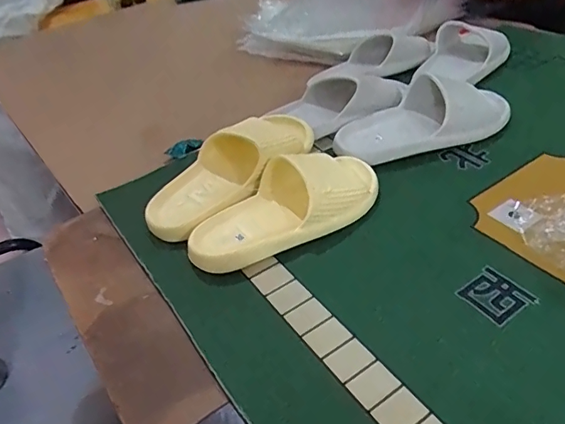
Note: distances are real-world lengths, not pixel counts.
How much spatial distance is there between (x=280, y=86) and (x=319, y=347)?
2.874ft

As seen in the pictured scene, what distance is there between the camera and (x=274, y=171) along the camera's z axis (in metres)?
0.58

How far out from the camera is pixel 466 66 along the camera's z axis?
2.799ft

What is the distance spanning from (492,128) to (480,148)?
43 millimetres

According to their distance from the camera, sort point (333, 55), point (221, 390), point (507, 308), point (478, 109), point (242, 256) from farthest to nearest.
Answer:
point (333, 55)
point (478, 109)
point (242, 256)
point (507, 308)
point (221, 390)

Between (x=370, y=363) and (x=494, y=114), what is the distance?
432mm

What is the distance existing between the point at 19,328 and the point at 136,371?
18.53 inches

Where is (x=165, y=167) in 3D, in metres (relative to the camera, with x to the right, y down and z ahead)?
(-0.171, -0.065, 0.708)

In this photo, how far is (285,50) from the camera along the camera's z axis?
1.07 metres

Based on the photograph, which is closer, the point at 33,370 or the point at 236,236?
the point at 236,236

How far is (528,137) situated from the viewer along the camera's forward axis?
0.68 m

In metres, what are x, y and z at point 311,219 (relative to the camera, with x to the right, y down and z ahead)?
(0.033, 0.008, 0.540)

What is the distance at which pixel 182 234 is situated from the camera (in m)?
0.56

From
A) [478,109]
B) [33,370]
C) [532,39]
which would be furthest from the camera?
[532,39]

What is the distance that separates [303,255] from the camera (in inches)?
21.18

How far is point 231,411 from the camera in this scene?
404mm

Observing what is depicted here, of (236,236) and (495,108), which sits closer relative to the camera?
(236,236)

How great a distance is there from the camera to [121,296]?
1.716ft

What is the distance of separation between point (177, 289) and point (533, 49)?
0.79 m

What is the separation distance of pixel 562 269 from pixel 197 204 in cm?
38.7

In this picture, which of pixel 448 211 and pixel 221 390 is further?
pixel 448 211

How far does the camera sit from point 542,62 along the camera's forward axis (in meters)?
0.86

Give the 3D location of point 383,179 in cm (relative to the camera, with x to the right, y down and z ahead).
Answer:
(13.0, -4.3, 62.5)
